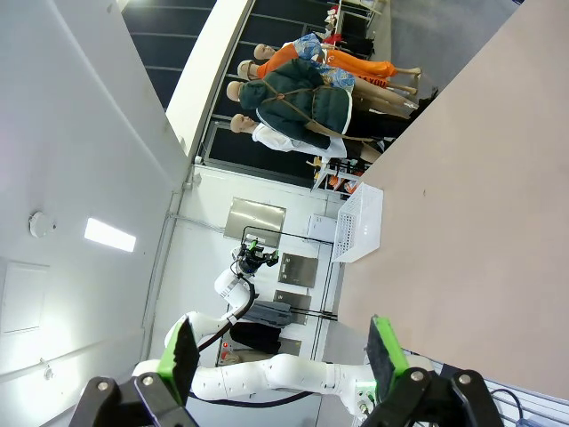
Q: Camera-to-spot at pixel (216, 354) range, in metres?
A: 3.78 m
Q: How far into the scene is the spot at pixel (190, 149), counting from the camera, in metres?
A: 3.85 m
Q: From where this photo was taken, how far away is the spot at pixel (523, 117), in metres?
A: 0.38 m
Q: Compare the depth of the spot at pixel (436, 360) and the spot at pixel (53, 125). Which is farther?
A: the spot at pixel (53, 125)
